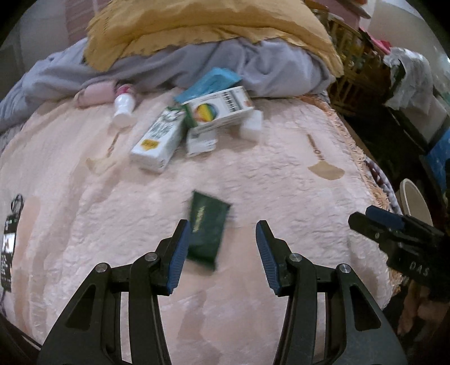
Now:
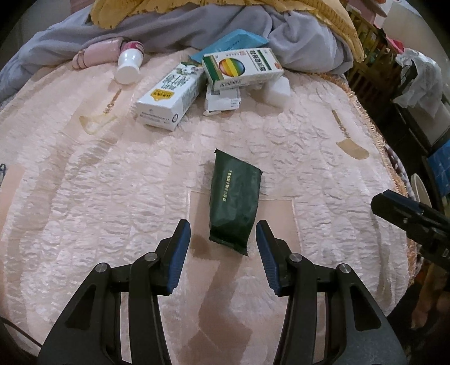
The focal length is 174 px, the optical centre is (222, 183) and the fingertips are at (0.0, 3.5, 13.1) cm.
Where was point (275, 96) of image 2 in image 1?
[248, 132]
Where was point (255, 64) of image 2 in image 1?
[227, 106]
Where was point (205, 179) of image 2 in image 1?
[186, 213]
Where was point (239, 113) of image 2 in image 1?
[217, 151]
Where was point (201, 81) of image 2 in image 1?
[183, 125]
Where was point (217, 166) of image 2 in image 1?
[193, 204]
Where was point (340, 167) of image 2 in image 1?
[309, 191]
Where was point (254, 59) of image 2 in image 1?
[226, 100]
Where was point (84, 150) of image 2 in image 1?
[93, 189]
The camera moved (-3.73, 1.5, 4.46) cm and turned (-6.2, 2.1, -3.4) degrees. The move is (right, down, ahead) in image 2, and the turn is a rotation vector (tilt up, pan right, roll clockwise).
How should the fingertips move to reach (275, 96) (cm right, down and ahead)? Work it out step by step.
Match in image 1: (248, 132)
Lens distortion: too large to triangulate
Estimated depth ≈ 21.7 cm
Right of the camera ≈ 7.6 cm
Down from the camera ≈ -12.4 cm
From the fingertips = (right, down, depth) - fingertips = (7.6, -12.4, 21.7) - (0.0, 3.5, 13.1) = (7.6, -15.9, 8.6) cm
Is that point where the fingertips would close? no
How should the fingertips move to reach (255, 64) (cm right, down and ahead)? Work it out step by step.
Match in image 1: (227, 106)
Lens distortion: too large to triangulate
Estimated depth ≈ 18.8 cm
Right of the camera ≈ 4.4 cm
Down from the camera ≈ -15.8 cm
From the fingertips = (right, down, depth) - fingertips = (4.4, -15.8, 18.8) - (0.0, 3.5, 13.1) = (4.4, -19.3, 5.7) cm
Is that point where the fingertips would close? no
